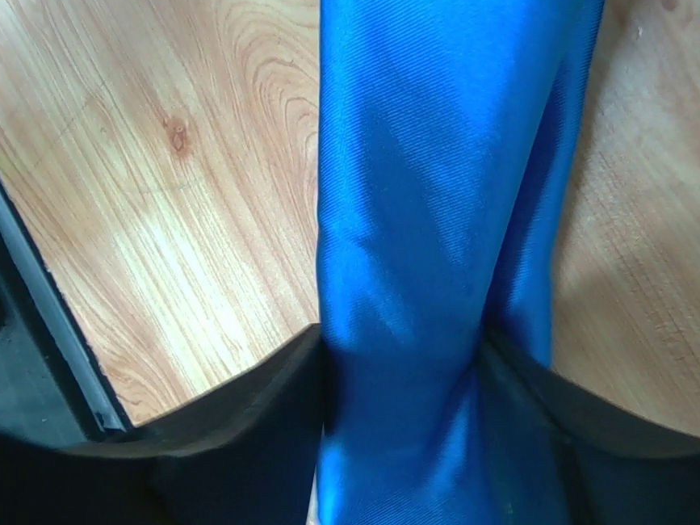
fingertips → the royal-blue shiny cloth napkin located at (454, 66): 0.074 meters
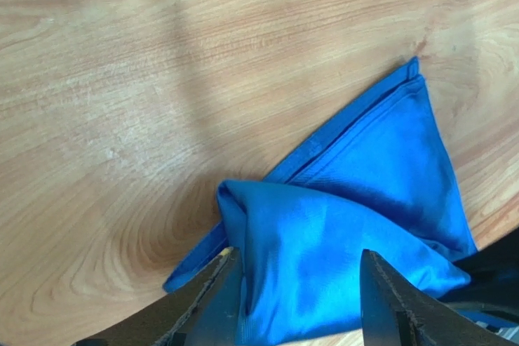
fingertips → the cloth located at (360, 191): 0.104 meters
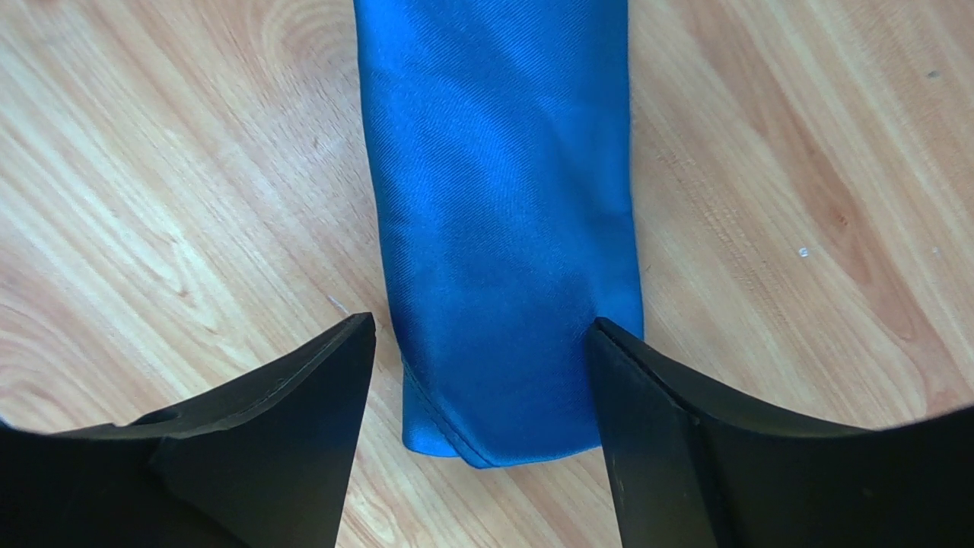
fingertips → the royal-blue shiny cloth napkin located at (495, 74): 0.073 meters
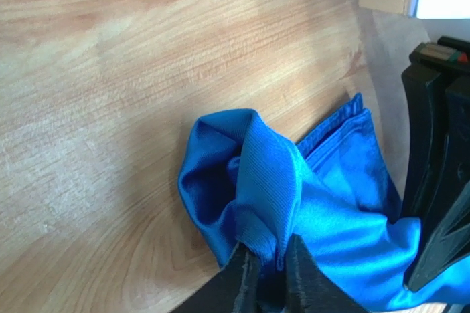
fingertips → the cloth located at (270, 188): 0.021 meters
